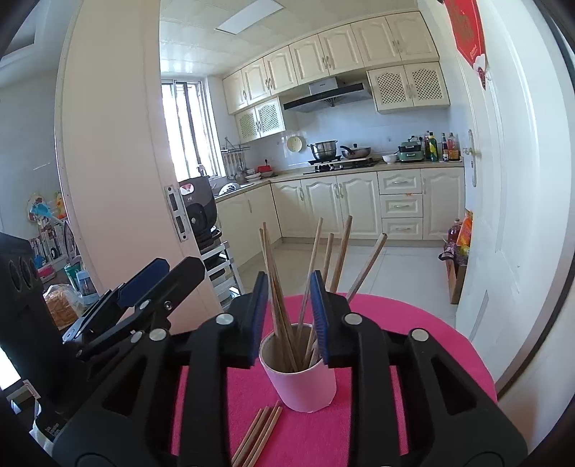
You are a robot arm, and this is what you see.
Between the cup @ (300, 381) and point (341, 162), the one more in the foreground is the cup @ (300, 381).
The real-world distance between point (206, 58) and the cup @ (300, 381) is approximately 258 cm.
Measured from the camera, point (420, 333) is 7 cm away.
Point (294, 109) and point (341, 162) are 76 cm apart.
